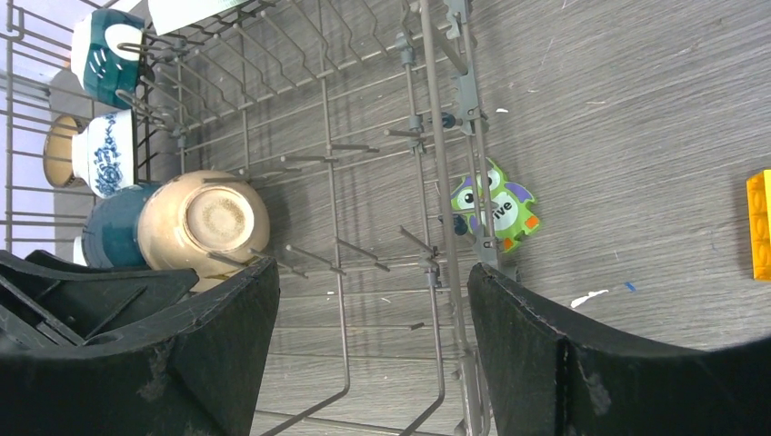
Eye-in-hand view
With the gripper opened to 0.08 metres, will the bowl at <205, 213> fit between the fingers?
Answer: No
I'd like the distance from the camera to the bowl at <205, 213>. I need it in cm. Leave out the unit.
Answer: 33.1
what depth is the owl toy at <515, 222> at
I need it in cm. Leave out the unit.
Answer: 29.7
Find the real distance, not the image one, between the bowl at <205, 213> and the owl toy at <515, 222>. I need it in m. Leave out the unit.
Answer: 0.252
